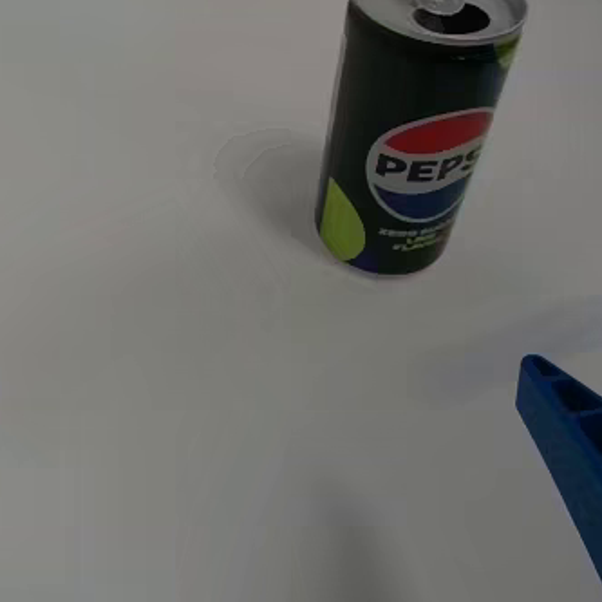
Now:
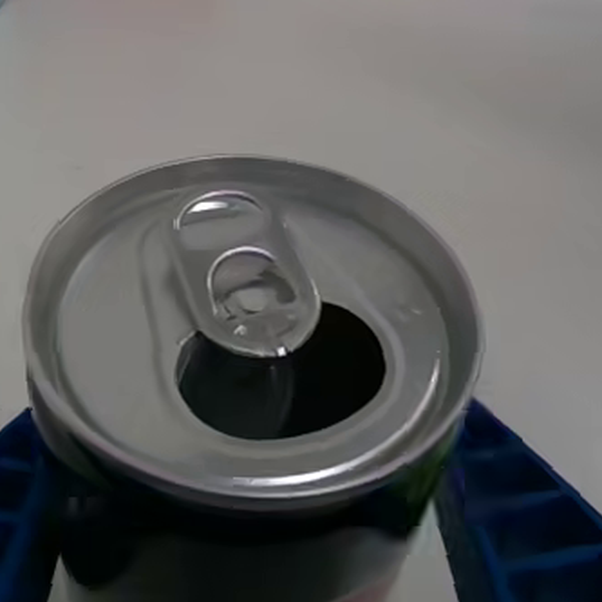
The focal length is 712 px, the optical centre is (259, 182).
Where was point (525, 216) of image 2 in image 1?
[563, 44]
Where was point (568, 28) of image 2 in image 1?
out of view
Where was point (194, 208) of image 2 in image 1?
out of view
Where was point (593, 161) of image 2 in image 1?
out of view
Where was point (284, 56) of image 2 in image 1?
out of view
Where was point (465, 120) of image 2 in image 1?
out of view
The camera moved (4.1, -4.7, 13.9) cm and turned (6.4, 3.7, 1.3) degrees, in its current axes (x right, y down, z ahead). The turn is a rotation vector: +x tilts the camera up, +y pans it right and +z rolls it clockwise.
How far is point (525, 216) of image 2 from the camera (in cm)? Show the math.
Match in image 1: (563, 44)
Lens distortion: small
Corrected for the turn = (563, 44) rotated by (-6.4, -3.7, -1.3) degrees = (504, 121)
Disparity in y = 121 − 216 = -95 px
Pixels from centre = 121 − 182 = -61 px
Depth = (focal length × move down − pixels from centre × move ahead) ÷ disparity = (712 × (-4.7) − (-61) × 13.9) ÷ (-95) = (-3346.4 − (-847.9)) ÷ (-95) = -2498.5 ÷ (-95) = 26.3 cm
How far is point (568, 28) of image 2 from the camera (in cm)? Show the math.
Match in image 1: out of view, so can't triangulate
Depth by eye ≈ 41.0 cm
